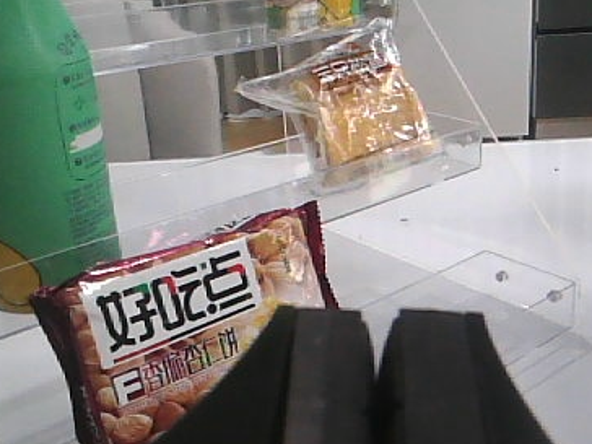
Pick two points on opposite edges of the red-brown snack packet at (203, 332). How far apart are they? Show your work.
Actual size ≈ 13.1 cm
Opposite edges: (68, 379), (331, 289)
Size in the image = √((331 − 68)² + (379 − 289)²) = 278 px
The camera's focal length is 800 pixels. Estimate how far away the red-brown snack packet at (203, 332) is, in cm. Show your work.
Depth = focal length × actual size ÷ size in the image = 800 × 13.1 ÷ 278 = 37.7 cm
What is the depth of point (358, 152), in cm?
48.7
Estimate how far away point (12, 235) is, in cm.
35.4
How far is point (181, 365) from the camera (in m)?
0.354
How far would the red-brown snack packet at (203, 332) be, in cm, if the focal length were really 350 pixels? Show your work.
Depth = focal length × actual size ÷ size in the image = 350 × 13.1 ÷ 278 = 16.5 cm
